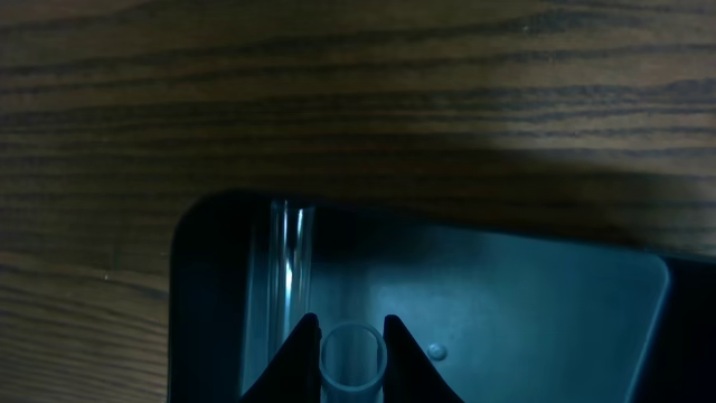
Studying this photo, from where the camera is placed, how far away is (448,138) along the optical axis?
13.9 centimetres

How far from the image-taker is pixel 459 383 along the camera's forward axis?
154 millimetres

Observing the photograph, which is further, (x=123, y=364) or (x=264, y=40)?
(x=123, y=364)

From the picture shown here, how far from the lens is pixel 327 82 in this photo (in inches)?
5.46

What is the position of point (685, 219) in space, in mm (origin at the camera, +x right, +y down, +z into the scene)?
(129, 7, 139)

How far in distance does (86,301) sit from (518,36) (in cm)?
21.2

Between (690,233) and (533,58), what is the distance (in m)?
0.092

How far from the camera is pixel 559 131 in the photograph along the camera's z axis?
136 millimetres

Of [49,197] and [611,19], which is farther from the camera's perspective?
[49,197]

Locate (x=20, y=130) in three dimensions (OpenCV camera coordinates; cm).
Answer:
(-13.9, -3.0, 15.1)

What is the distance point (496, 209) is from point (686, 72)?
0.082m

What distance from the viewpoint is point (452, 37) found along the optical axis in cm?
13.3

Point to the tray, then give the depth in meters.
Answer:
(526, 302), 0.146 meters

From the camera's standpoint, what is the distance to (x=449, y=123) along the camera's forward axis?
138 millimetres

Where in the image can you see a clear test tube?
(352,358)

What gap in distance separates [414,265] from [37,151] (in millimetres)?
165

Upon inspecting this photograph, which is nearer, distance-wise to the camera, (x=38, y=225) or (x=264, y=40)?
(x=264, y=40)

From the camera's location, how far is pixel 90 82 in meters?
0.145

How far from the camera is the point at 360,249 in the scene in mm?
146
